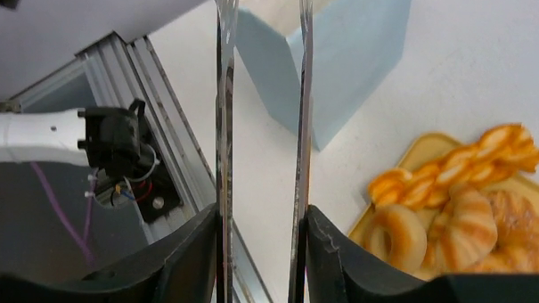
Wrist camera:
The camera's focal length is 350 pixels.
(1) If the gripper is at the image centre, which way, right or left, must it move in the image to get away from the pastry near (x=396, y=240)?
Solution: Left.
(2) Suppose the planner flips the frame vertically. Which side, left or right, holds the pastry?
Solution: Right.
